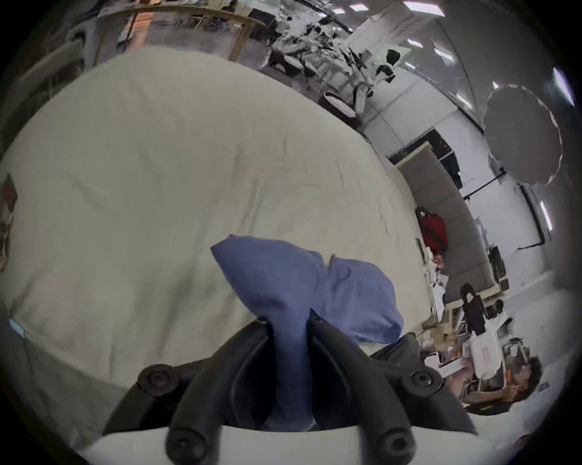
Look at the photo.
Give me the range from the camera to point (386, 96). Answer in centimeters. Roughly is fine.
approx. 242 cm

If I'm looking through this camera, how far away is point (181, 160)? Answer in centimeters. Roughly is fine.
approx. 25 cm

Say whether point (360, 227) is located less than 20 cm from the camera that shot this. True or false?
false

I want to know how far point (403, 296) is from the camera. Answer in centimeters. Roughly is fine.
approx. 45 cm

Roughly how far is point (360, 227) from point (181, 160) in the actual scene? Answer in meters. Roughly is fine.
approx. 0.45 m

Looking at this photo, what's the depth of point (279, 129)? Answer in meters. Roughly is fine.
approx. 0.45 m

